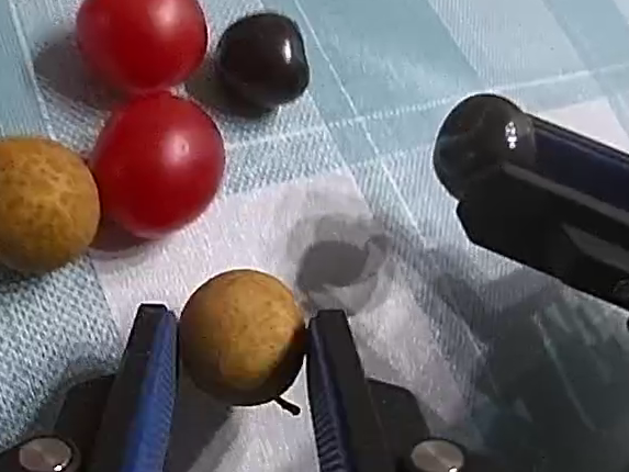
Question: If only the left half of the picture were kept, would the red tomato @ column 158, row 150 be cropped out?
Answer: No

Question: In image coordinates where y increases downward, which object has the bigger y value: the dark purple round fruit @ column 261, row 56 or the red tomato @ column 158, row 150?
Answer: The red tomato

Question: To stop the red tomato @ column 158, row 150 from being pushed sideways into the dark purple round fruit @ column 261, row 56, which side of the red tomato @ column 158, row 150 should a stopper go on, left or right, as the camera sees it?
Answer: Right

